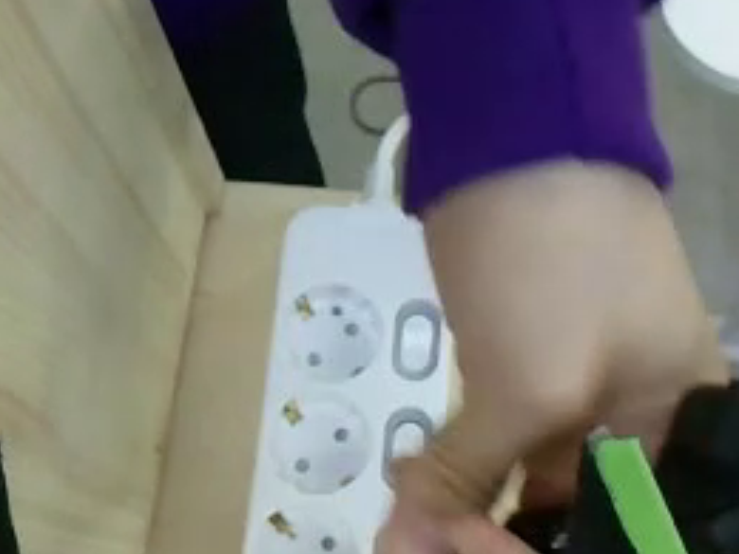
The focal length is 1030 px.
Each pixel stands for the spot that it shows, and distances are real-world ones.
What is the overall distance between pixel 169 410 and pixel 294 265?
8.2cm

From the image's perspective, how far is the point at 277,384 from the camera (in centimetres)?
38.6

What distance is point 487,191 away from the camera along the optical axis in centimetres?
25.0

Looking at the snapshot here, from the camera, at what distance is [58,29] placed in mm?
247

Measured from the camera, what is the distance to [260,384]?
16.67 inches

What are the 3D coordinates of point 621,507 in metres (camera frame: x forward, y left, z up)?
(0.126, -0.032, -0.029)

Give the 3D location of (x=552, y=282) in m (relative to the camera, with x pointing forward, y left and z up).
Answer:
(0.246, -0.044, -0.002)

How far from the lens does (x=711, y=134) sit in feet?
4.778

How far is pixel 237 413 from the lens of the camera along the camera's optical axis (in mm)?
420

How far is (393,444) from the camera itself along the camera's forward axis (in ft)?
1.227

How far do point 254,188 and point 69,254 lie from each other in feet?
0.570

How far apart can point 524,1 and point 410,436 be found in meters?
0.182

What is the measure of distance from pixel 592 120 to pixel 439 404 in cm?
16.1

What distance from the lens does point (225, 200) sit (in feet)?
1.473

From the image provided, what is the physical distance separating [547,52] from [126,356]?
0.184 metres

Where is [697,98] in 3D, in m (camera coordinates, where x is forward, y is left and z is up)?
(1.476, -0.496, 0.260)

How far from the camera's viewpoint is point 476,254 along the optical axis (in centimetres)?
25.2
